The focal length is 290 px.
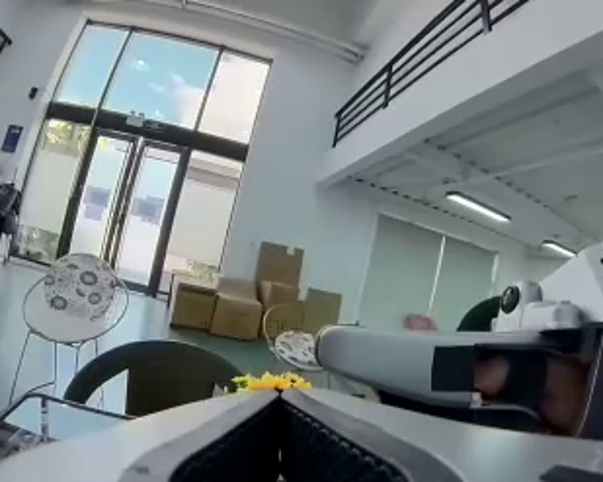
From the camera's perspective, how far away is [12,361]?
129.7 centimetres

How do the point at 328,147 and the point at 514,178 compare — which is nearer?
the point at 514,178

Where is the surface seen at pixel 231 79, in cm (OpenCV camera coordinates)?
(-107.2, -256.8, 423.7)

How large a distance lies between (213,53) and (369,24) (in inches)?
96.26

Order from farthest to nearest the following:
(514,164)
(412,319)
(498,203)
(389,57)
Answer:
1. (412,319)
2. (498,203)
3. (389,57)
4. (514,164)

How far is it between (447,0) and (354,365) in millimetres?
3575

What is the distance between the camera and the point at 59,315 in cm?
117.7

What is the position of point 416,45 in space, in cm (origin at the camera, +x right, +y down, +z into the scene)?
(124.4, -206.1, 273.2)

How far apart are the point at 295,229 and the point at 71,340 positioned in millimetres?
3467

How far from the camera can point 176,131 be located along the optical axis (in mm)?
3989

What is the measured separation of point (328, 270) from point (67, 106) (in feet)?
15.485

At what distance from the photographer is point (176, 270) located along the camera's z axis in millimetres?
3973

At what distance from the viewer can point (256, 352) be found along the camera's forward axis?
9.438 feet

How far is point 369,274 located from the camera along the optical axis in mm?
4723

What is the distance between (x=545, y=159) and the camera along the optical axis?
94.57 inches

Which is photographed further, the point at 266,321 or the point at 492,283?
the point at 492,283

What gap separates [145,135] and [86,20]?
2.351 metres

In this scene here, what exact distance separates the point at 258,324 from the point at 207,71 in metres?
3.864

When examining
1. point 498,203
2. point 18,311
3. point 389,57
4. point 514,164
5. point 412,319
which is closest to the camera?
point 18,311

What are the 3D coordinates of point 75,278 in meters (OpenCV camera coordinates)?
(-1.193, 0.194, 1.300)

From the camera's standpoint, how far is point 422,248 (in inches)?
198.60

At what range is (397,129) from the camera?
8.591ft

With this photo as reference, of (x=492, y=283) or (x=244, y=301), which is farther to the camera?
(x=492, y=283)
